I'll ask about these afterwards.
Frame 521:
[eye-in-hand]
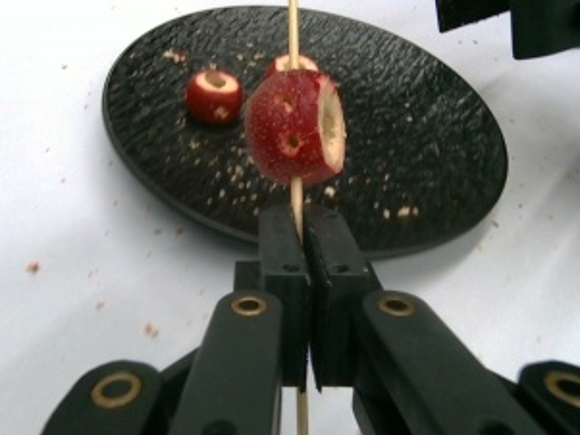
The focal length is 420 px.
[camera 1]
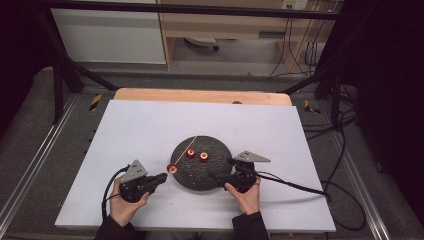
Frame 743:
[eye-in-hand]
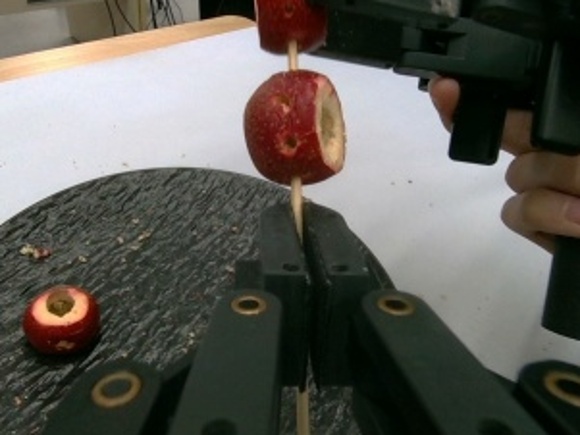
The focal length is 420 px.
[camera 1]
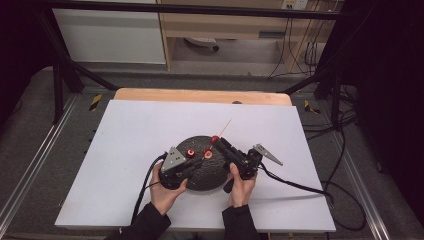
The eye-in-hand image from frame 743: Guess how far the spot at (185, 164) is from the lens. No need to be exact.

The spot at (185, 164) sits about 29 centimetres away.

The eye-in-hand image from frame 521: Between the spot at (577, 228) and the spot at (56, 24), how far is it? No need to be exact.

About 34 centimetres, straight-line.

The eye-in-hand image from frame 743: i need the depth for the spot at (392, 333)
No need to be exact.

About 6 centimetres from the camera.

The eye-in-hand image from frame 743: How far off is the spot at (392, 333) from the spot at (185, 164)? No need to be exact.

Approximately 25 centimetres.

